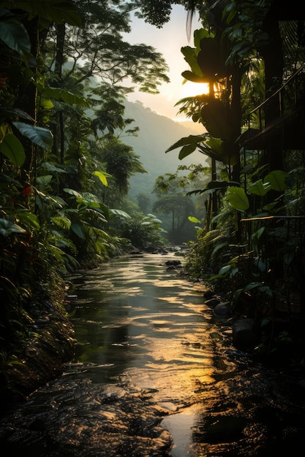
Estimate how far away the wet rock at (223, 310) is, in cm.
615.2
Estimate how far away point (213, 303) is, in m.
6.848
